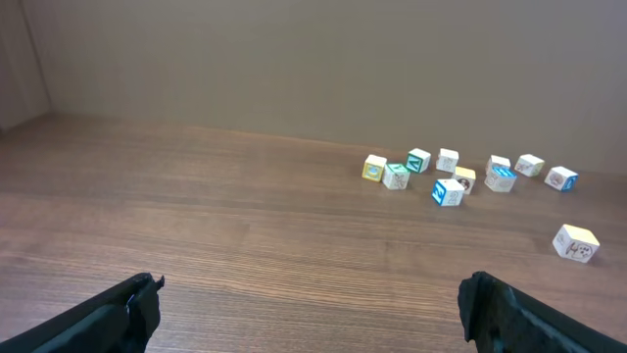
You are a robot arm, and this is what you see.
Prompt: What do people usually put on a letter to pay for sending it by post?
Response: A postage stamp

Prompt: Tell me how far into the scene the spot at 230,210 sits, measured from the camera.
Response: 0.412 meters, roughly.

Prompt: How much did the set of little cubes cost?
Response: The photo gives no way to tell what the cubes cost.

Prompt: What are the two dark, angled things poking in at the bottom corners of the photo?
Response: They look like the black fingers of a gripper.

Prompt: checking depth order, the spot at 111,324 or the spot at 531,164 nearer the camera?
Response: The spot at 111,324.

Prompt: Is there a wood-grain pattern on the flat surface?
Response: Yes, there is.

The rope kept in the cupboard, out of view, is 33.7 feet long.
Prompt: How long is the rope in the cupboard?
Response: 33.7 feet

